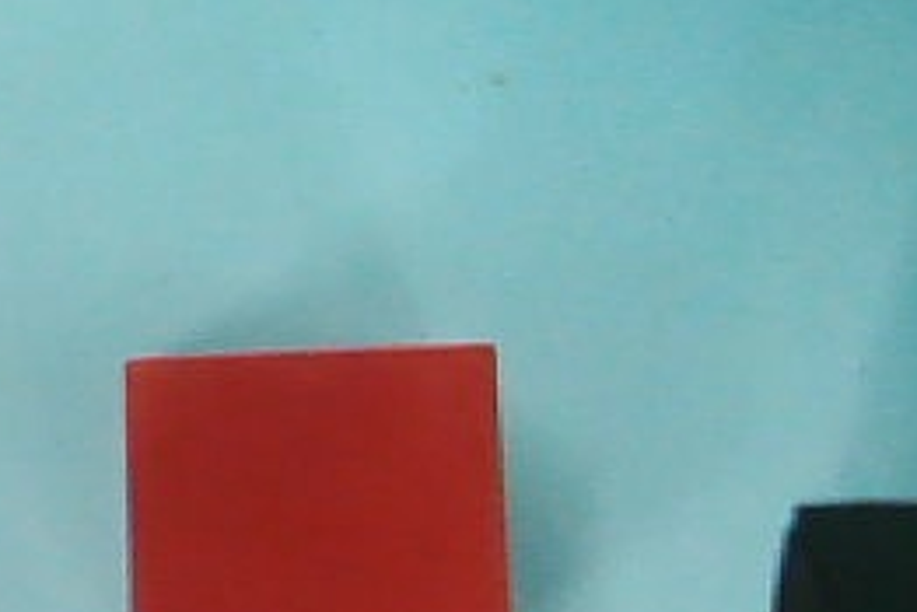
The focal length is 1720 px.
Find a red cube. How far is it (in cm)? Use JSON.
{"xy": [316, 494], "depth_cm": 16.3}
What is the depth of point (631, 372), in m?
0.203
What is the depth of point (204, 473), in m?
0.163
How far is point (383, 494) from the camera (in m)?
0.164
